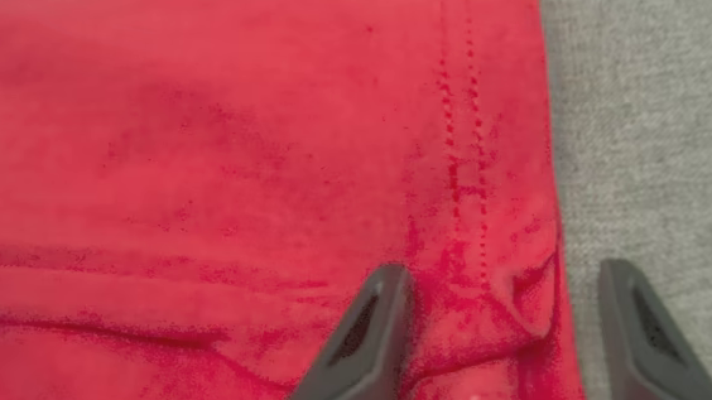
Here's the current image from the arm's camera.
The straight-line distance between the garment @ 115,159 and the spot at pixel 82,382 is 3.9 cm.
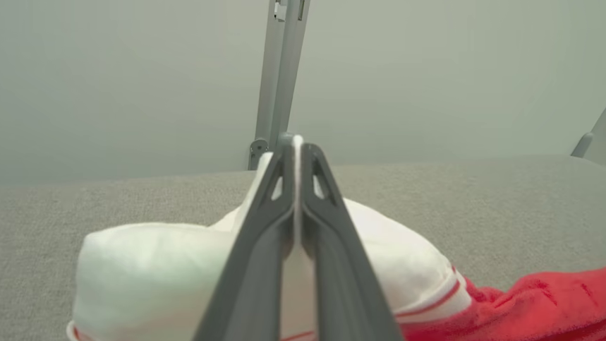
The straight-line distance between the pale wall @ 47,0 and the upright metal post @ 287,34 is 35.8 cm.
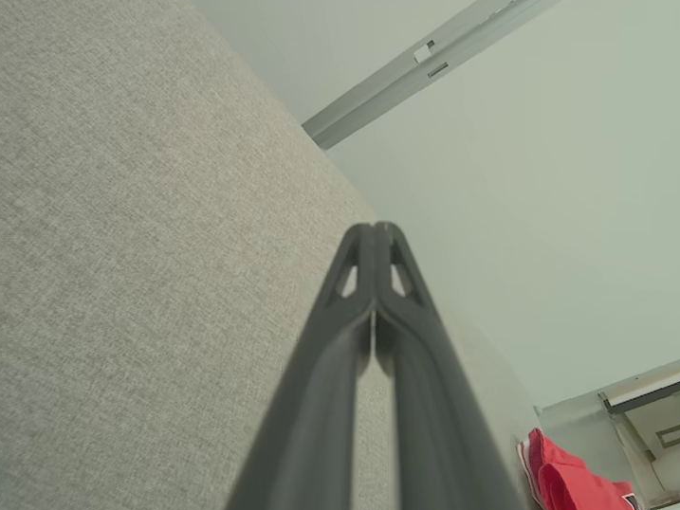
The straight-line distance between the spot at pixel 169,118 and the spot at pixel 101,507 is 20.3 cm.
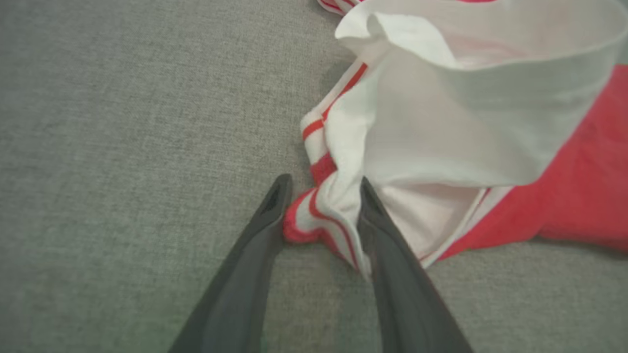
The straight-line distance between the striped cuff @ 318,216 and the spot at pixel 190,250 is 4.6 cm.
